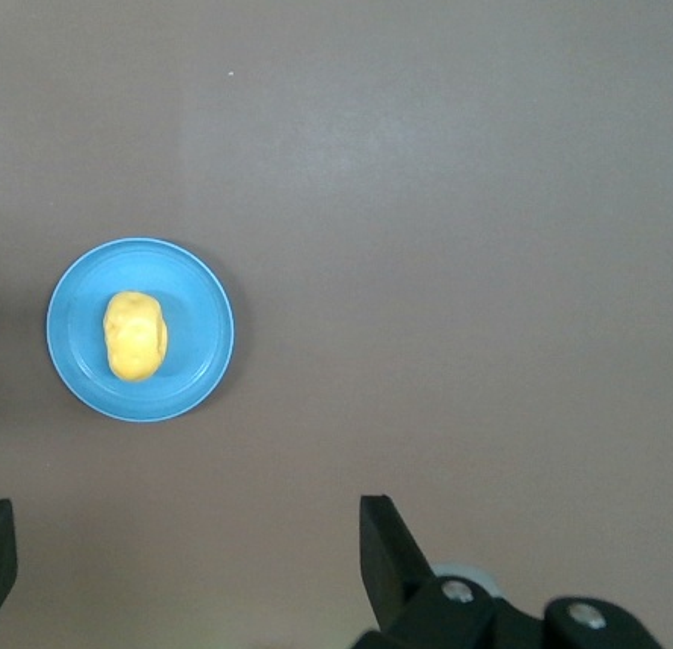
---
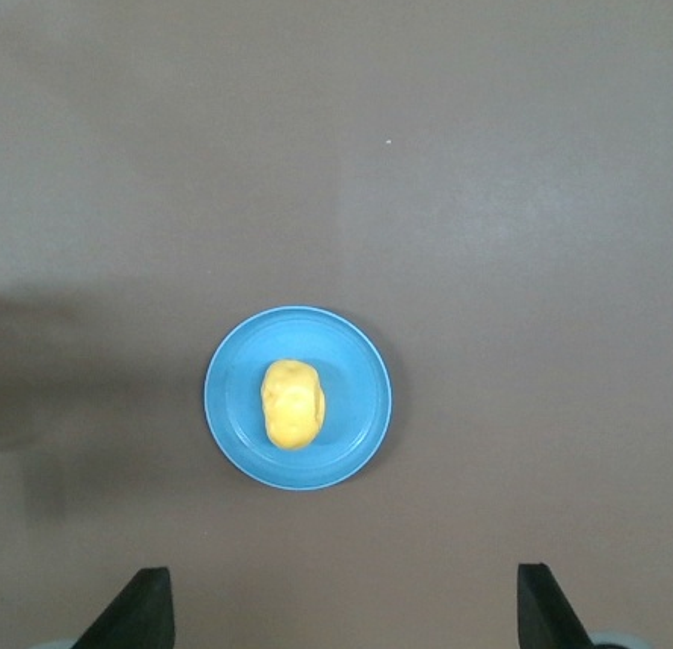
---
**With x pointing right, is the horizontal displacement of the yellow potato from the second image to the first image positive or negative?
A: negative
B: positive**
A

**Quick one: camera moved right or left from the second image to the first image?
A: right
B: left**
A

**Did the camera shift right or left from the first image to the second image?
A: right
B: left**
B

